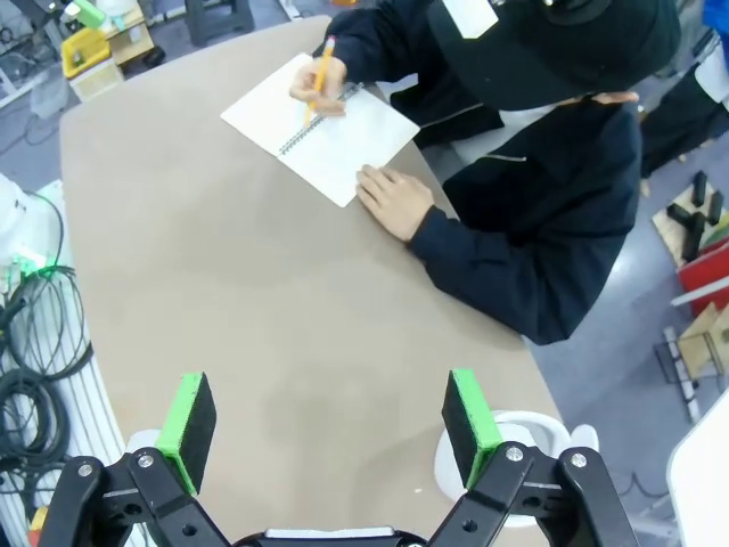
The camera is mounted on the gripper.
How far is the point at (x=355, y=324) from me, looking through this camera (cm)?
56.6
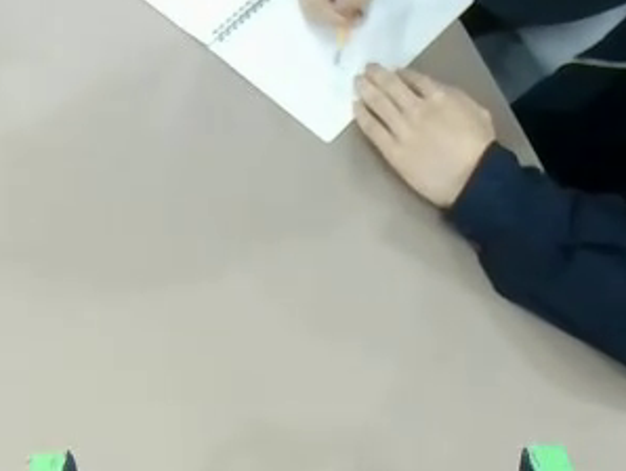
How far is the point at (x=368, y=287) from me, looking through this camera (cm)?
58.1
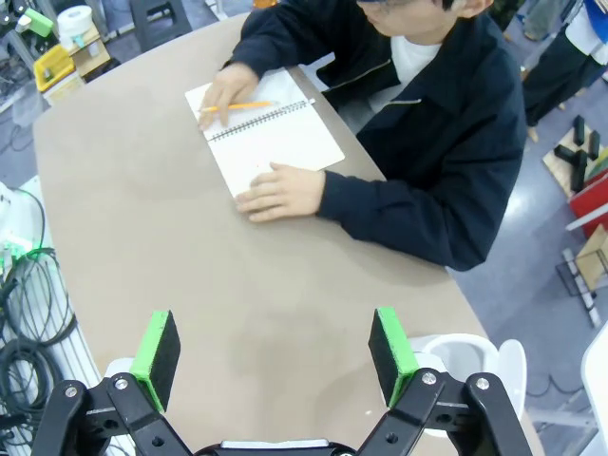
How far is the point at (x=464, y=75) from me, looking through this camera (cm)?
45.2
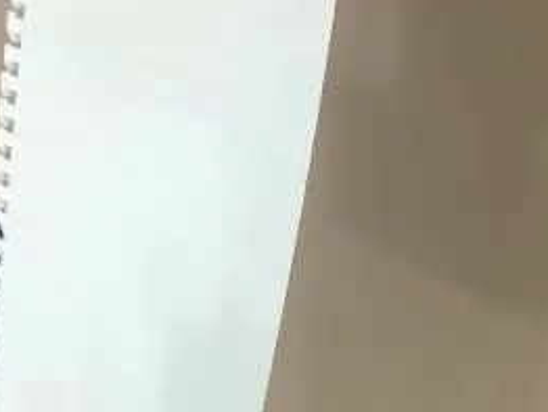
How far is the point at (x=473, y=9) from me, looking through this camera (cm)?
26.4
